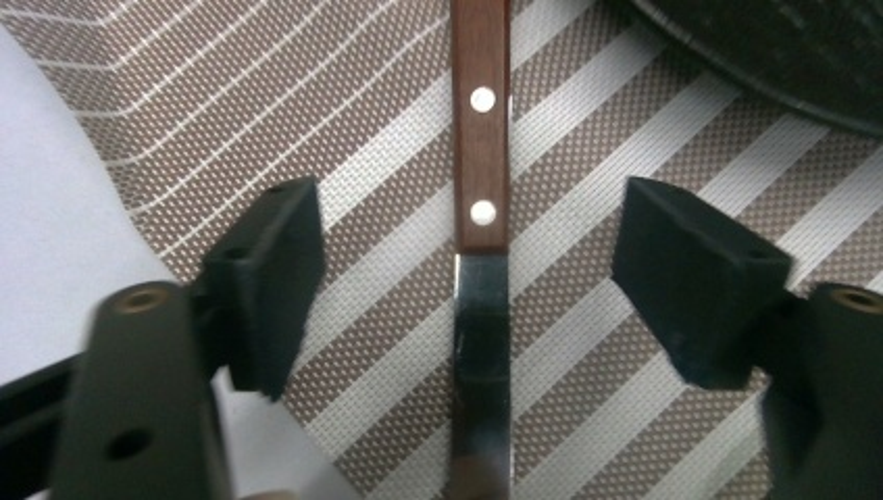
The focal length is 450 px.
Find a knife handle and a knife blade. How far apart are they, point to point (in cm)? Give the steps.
Knife handle: at (480, 228), depth ≈ 10.4 cm
Knife blade: at (475, 355), depth ≈ 10.3 cm
Difference in the image plane ≈ 2.9 cm
Depth difference = 10.4 - 10.3 = 0.1 cm
Distance = √(difference in the image plane² + depth difference²) = √(2.9² + 0.1²) = 2.9 cm
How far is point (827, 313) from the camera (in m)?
0.066
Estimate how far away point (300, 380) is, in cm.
11.3
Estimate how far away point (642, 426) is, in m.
0.111
